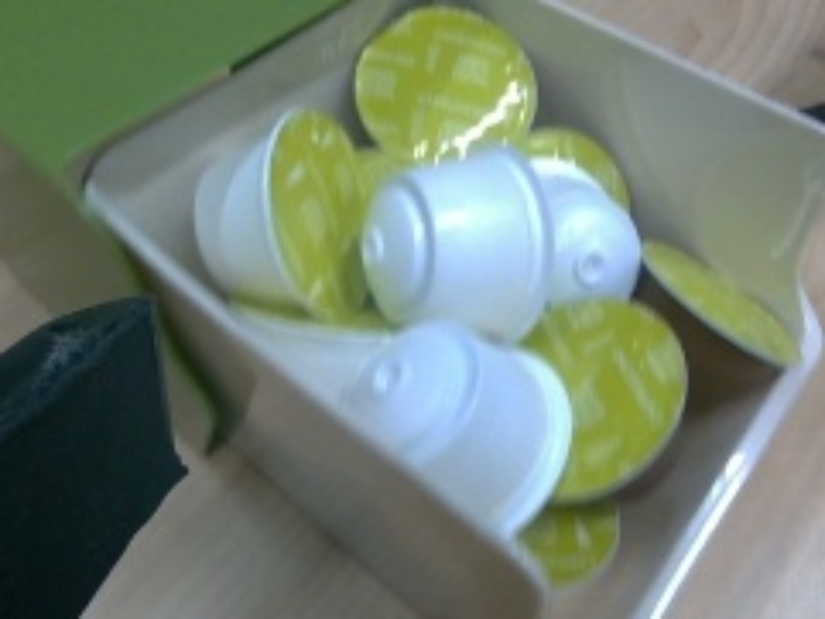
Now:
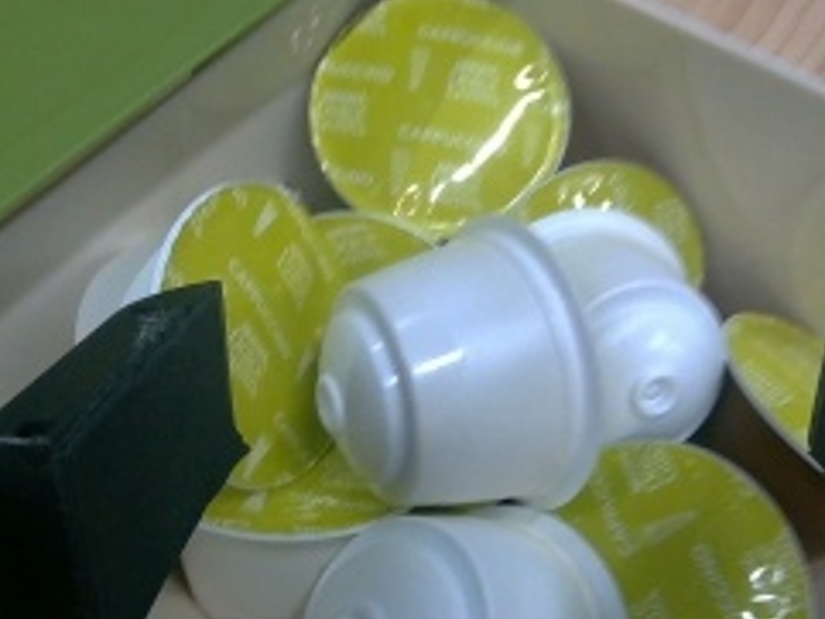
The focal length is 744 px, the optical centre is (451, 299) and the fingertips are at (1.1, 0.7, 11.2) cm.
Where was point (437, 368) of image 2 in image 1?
[450, 221]
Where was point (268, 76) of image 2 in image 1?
[328, 53]
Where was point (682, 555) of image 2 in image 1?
[605, 357]
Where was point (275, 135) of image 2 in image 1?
[328, 97]
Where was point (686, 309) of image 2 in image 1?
[617, 219]
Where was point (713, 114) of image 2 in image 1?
[639, 105]
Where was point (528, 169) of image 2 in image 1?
[508, 128]
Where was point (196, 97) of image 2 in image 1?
[271, 66]
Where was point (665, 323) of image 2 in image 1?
[602, 223]
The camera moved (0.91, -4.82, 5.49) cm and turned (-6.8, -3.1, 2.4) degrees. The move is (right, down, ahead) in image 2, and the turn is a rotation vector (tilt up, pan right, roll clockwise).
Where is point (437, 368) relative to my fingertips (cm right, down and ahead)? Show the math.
Match in image 1: (450, 221)
Lens distortion: small
With the camera's turn undone = (450, 221) rotated by (6.8, 3.1, -2.4) degrees = (485, 129)
Parallax in y = 129 − 368 = -239 px
Pixels from centre = 129 − 299 = -170 px
Depth = (focal length × move down − pixels from centre × move ahead) ÷ parallax = (744 × (-4.82) − (-170) × 5.49) ÷ (-239) = (-3586.08 − (-933.3)) ÷ (-239) = -2652.78 ÷ (-239) = 11.1 cm
Right of the camera = (x − centre x) × depth ÷ focal length = (437 − 451) × 11.1 ÷ 744 = -0.2 cm
Down from the camera = (y − centre y) × depth ÷ focal length = (368 − 299) × 11.1 ÷ 744 = 1.0 cm
From the fingertips = (right, down, depth) − fingertips = (-0.2, 1.0, 11.1) − (1.1, 0.7, 11.2) = (-1.3, 0.3, -0.1) cm
Would closing now pinch that exact spot? yes
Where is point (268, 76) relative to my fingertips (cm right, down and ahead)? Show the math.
Match in image 1: (328, 53)
Lens distortion: small
With the camera's turn undone = (328, 53) rotated by (6.8, 3.1, -2.4) degrees = (352, -42)
Parallax in y = -42 − 76 = -118 px
Pixels from centre = -42 − 299 = -341 px
Depth = (focal length × move down − pixels from centre × move ahead) ÷ parallax = (744 × (-4.82) − (-341) × 5.49) ÷ (-118) = (-3586.08 − (-1872.09)) ÷ (-118) = -1713.99 ÷ (-118) = 14.5 cm
Right of the camera = (x − centre x) × depth ÷ focal length = (268 − 451) × 14.5 ÷ 744 = -3.6 cm
Down from the camera = (y − centre y) × depth ÷ focal length = (76 − 299) × 14.5 ÷ 744 = -4.3 cm
From the fingertips = (right, down, depth) − fingertips = (-3.6, -4.3, 14.5) − (1.1, 0.7, 11.2) = (-4.7, -5.0, 3.3) cm
Would closing now pinch that exact spot? no
